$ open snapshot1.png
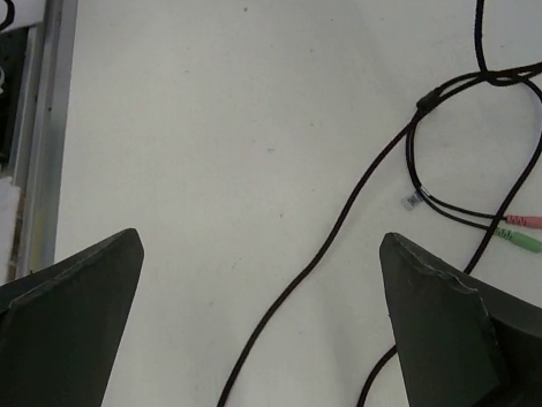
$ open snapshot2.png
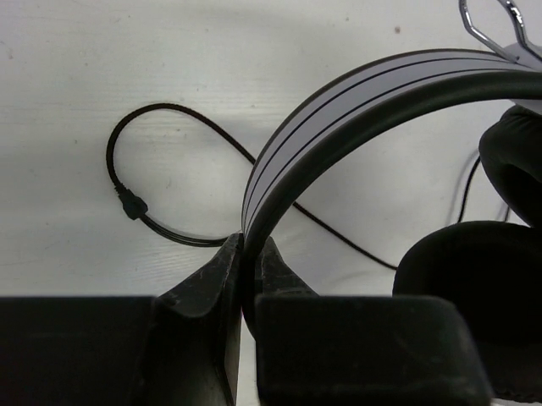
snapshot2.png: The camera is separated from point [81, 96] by 9.0 inches.
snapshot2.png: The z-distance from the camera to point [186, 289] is 3.4 inches.
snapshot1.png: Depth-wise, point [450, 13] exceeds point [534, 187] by 4.1 inches.
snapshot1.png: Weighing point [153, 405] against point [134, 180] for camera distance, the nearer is point [153, 405].
